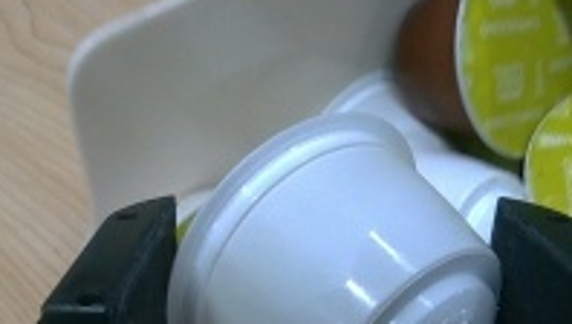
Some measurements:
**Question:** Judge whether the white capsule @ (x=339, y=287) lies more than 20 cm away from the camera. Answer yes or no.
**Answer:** No

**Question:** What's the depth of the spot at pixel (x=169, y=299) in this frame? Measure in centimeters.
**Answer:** Approx. 9.3 cm

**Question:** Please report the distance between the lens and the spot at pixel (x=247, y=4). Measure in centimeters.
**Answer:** Approx. 13.9 cm

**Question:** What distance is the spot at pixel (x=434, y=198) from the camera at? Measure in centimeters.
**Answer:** Approx. 9.3 cm

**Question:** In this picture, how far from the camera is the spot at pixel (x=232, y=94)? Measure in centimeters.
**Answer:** Approx. 14.9 cm

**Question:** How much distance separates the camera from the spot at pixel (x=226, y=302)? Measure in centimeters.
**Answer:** Approx. 8.8 cm

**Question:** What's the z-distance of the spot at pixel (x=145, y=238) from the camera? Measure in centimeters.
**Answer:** Approx. 8.6 cm

